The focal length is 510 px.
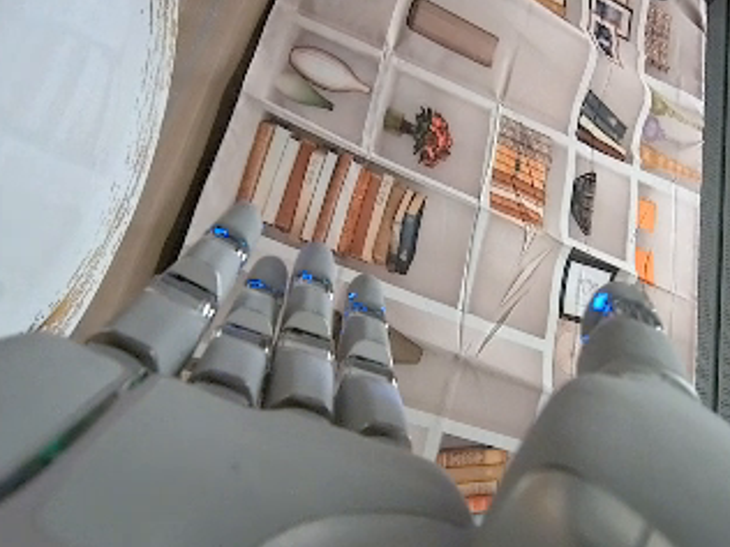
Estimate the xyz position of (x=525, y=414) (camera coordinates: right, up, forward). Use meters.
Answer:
(0.241, -0.195, 0.744)

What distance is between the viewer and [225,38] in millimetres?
608

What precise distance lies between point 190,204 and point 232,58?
0.182 metres

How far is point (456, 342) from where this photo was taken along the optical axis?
0.732 m

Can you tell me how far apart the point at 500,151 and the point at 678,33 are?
546 millimetres

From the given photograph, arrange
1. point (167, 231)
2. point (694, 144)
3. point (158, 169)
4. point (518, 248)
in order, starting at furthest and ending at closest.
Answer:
point (694, 144) > point (518, 248) > point (167, 231) > point (158, 169)

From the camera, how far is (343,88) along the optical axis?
785mm

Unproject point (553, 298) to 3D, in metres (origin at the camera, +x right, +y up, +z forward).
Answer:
(0.304, -0.038, 0.800)

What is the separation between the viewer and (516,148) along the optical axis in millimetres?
849

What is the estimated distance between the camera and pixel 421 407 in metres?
0.711

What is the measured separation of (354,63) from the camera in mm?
804

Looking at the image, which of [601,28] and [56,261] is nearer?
[56,261]

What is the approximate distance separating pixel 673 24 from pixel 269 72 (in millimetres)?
859

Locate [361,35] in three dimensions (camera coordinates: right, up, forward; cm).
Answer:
(-0.3, 34.7, 82.1)

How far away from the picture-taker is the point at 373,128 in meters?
0.778

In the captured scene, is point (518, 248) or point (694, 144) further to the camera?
point (694, 144)

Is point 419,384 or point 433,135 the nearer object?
point 419,384

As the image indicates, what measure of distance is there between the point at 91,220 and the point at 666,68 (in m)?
1.084

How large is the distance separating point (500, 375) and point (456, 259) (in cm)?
17.2

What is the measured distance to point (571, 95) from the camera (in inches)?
35.86

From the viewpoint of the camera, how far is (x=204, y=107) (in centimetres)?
61.3

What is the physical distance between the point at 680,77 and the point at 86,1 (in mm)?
1109

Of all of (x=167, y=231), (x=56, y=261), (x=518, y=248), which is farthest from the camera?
(x=518, y=248)
